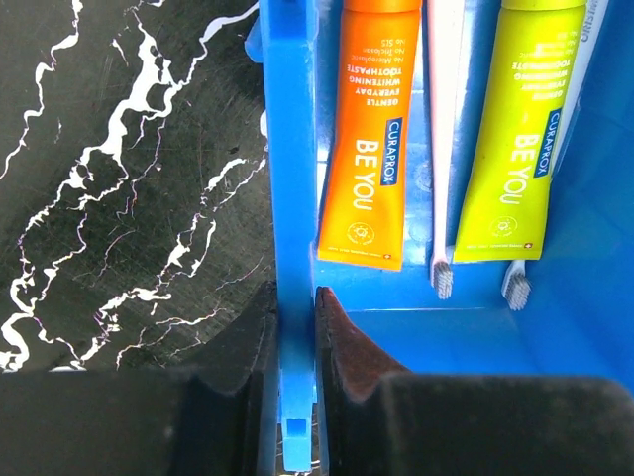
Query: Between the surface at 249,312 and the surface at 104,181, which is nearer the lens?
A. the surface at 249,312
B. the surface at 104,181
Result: A. the surface at 249,312
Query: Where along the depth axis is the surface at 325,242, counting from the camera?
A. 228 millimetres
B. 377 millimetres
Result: A. 228 millimetres
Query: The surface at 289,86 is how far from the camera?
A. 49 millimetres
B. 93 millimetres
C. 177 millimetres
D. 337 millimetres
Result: B. 93 millimetres
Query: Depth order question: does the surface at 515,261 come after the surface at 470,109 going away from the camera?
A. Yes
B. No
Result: A. Yes
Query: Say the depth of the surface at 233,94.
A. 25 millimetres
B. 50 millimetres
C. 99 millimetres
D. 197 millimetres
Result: D. 197 millimetres
